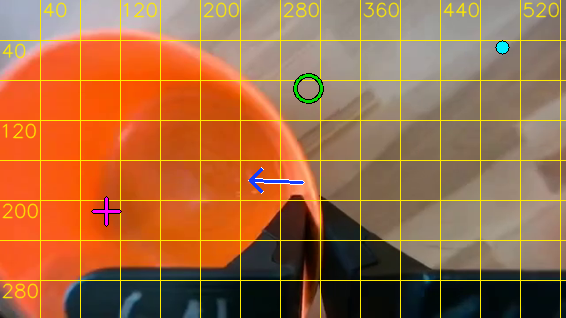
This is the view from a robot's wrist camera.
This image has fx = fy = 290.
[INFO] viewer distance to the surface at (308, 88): 0.14 m
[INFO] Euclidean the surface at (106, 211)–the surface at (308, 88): 0.11 m
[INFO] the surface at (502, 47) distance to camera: 0.14 m
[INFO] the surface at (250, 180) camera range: 0.13 m
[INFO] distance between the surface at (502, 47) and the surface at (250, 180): 0.14 m
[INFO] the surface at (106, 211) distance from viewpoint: 0.13 m
